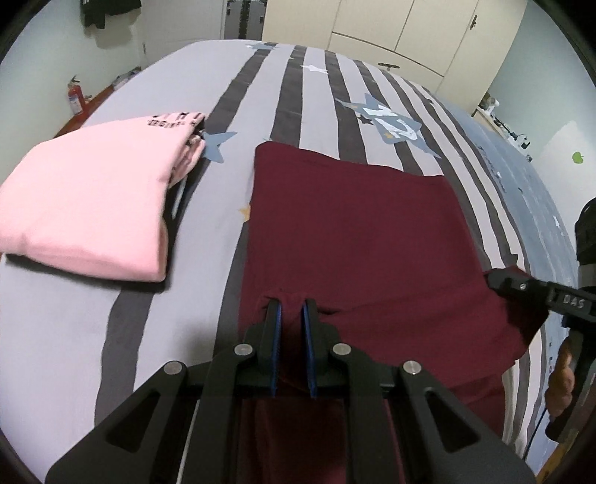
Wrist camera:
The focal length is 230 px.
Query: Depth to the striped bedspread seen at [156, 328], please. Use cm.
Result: The striped bedspread seen at [156, 328] sits about 13.5 centimetres away.
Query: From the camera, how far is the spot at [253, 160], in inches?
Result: The depth is 8.6 inches.
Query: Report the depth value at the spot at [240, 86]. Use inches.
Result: It's roughly 12.1 inches from the lens.
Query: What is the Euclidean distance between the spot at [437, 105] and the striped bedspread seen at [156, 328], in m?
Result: My estimate is 0.776 metres.
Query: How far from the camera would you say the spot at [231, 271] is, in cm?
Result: 16.7 centimetres or so.
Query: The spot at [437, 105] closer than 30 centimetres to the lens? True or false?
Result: false
